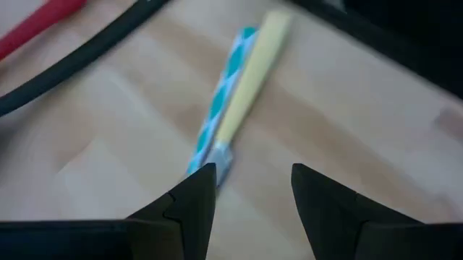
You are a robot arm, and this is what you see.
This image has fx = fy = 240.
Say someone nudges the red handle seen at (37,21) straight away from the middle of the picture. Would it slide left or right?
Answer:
left
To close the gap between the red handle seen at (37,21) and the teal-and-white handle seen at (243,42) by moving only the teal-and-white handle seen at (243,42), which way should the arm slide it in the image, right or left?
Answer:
left
